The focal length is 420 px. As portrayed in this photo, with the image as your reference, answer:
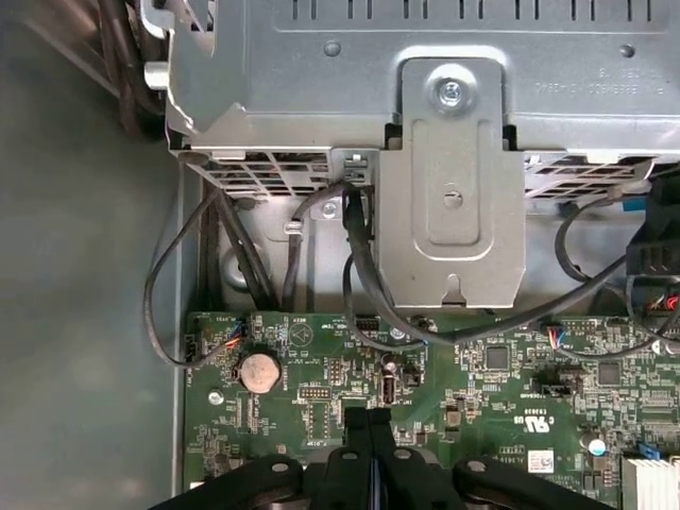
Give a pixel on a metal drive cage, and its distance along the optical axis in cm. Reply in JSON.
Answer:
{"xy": [452, 181], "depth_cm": 14.0}

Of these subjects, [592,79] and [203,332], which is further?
[203,332]

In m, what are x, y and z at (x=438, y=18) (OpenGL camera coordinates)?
(0.034, 0.082, -0.142)

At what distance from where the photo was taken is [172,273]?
207 millimetres

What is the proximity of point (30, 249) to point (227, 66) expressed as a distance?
0.07 metres

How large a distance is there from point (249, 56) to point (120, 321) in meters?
0.11

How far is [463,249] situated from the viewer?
13.9 cm

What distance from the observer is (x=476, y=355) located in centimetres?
21.8

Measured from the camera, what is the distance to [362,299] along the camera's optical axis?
0.23 metres

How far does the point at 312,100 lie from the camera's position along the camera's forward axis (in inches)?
5.58

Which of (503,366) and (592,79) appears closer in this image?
(592,79)

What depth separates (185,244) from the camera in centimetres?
21.9

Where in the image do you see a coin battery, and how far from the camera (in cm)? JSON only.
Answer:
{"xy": [258, 371], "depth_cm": 21.3}

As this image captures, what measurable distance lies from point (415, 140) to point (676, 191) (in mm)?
108

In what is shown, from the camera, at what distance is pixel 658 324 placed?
0.696 ft

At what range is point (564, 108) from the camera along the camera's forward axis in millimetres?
141

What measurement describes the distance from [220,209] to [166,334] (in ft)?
0.23

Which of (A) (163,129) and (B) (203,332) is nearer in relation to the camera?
(A) (163,129)

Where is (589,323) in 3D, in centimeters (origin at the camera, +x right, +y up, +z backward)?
(13.1, -3.3, -21.8)
